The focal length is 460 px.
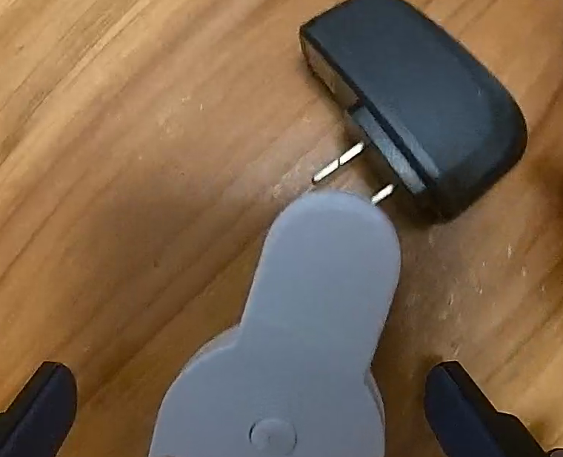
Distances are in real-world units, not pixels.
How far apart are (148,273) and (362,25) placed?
8.4 cm

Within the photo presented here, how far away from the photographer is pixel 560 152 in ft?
0.379

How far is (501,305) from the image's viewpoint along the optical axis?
113 millimetres

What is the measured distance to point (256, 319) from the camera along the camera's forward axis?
8.9 cm

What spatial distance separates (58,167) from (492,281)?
0.419 feet

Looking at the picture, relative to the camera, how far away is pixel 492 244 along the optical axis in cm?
11.5

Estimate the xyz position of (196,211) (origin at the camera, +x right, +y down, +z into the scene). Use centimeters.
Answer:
(-2.2, -0.5, 11.9)

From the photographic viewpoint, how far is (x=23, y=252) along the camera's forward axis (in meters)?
0.121

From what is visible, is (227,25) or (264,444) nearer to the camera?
(264,444)

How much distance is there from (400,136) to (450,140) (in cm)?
1.2

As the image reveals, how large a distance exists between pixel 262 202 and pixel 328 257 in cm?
3.6

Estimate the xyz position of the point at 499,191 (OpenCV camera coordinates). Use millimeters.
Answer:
(61, -10, 116)

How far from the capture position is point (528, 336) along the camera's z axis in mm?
112

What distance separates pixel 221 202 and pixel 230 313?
0.096 ft

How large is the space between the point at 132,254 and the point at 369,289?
0.217ft

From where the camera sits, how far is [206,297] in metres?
0.117

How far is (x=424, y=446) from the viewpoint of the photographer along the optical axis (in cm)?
11.1

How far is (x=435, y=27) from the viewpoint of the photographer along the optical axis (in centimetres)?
9.9

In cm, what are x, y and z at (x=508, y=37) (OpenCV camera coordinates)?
(7.1, -5.9, 12.0)

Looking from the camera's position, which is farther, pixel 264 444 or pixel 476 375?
pixel 476 375

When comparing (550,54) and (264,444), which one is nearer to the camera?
(264,444)
